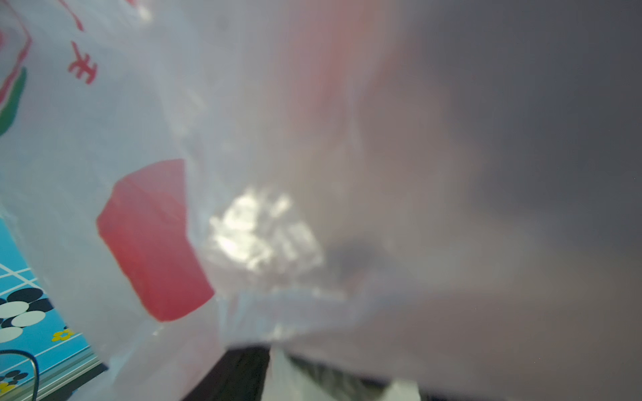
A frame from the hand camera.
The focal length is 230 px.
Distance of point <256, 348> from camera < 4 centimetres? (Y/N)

N

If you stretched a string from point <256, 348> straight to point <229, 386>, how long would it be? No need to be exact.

1 centimetre

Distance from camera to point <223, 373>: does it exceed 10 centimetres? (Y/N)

N

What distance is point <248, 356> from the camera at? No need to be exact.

7 centimetres

